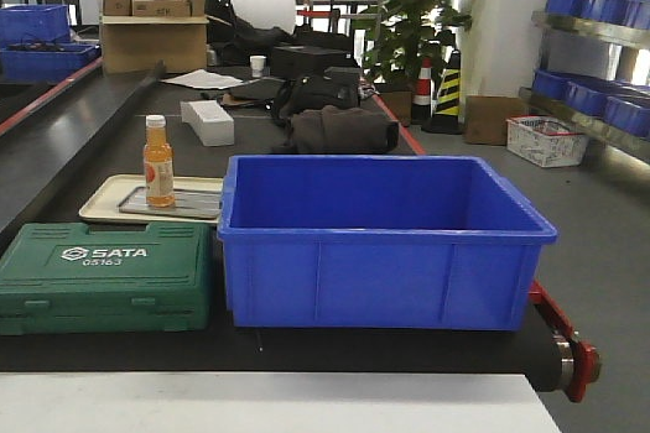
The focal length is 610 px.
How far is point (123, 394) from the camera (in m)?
0.88
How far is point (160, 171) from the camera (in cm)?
133.0
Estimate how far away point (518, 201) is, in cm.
97.2
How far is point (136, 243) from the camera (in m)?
1.05
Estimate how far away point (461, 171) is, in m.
1.17
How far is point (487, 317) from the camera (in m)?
0.94
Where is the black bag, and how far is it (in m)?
(338, 87), 2.136 m
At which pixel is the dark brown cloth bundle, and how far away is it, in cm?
(325, 130), 157.2 cm
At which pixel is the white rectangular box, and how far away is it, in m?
(214, 128), 1.765 m
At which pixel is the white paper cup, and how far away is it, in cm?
(256, 63), 267.9 cm
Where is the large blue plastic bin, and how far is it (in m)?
(308, 241), 0.863 m
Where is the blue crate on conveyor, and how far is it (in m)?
(35, 62), 3.060 m
